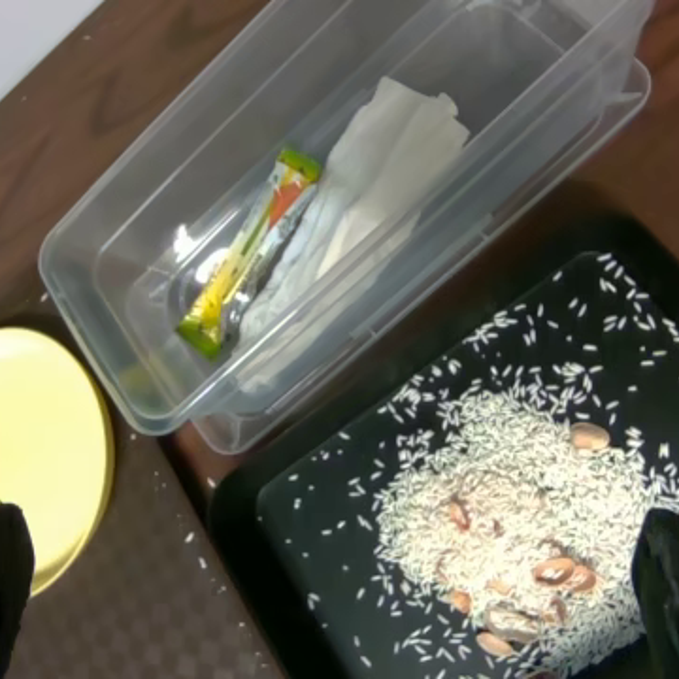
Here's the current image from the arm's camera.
What's the along-axis gap between the gripper tips and the black tray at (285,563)?
0.197 m
What's the along-axis gap between the gripper tips and the pale-yellow plate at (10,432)?
0.295 m
Looking down from my wrist, is the black tray off to my left? (Y/N)
Y
lateral delta fingertips to the pale-yellow plate
0.227 m left
In the wrist cam, what up/down offset separates the end effector's pointing axis from the black tray?
0.196 m down
